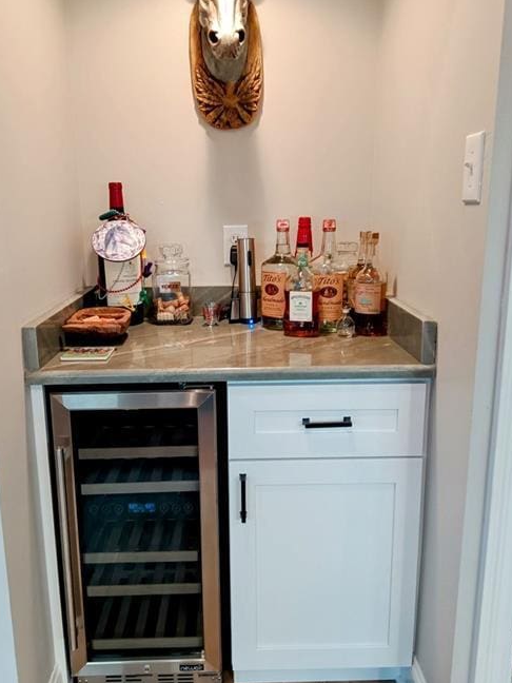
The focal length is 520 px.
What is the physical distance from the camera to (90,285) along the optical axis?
177 centimetres

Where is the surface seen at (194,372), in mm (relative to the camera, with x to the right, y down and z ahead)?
(-143, 72, 1216)

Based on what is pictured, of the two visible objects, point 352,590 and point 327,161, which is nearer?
point 352,590

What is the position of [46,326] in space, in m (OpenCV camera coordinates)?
(-0.51, -0.04, 1.27)

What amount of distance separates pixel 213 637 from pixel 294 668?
240mm

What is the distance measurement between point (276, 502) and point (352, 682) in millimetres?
627

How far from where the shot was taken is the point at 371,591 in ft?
4.52

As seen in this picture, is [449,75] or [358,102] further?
[358,102]

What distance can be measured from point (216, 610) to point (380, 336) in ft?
2.83

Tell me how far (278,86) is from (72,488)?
135 cm

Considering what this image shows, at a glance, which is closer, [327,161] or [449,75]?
[449,75]

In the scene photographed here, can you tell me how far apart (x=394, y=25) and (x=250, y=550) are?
150 centimetres

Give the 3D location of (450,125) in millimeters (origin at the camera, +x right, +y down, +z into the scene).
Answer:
(418, -464, 1129)

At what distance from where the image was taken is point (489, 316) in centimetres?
100

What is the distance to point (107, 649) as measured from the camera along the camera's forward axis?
4.65 feet

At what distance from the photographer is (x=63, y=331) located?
54.8 inches

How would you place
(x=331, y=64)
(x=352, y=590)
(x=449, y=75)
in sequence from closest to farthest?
(x=449, y=75) < (x=352, y=590) < (x=331, y=64)

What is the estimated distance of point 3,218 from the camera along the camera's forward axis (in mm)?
1090

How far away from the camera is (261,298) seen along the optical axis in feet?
5.42

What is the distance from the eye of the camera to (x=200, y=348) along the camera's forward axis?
1.41 meters

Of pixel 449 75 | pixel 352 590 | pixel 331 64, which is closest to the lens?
pixel 449 75

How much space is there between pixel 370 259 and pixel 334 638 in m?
1.05

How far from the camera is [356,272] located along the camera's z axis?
160 cm
